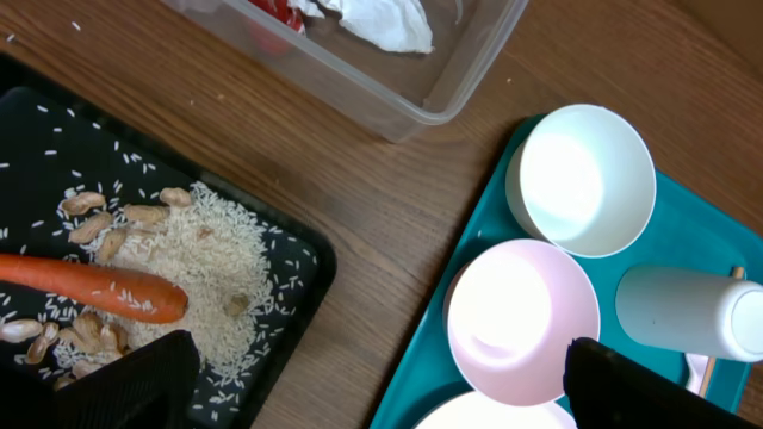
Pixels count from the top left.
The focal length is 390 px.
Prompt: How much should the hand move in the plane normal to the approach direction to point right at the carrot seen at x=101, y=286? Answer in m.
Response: left: 0.183 / down: 0.079

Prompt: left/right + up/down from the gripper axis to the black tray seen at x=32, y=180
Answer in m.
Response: left: 0.243 / down: 0.023

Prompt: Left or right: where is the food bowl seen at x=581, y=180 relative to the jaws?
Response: right

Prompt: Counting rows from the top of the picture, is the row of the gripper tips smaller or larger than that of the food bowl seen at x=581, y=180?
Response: larger

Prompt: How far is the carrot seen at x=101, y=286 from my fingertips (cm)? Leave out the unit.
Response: 23.9

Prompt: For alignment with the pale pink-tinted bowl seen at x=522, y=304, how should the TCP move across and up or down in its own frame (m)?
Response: right: 0.117 / down: 0.137

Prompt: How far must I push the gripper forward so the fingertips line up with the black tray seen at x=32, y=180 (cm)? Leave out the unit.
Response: 17.8

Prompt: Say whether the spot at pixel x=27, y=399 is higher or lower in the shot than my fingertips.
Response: lower

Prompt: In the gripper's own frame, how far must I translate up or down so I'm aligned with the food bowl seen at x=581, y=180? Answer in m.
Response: down: 0.052

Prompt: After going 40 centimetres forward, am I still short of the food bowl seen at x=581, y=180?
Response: no

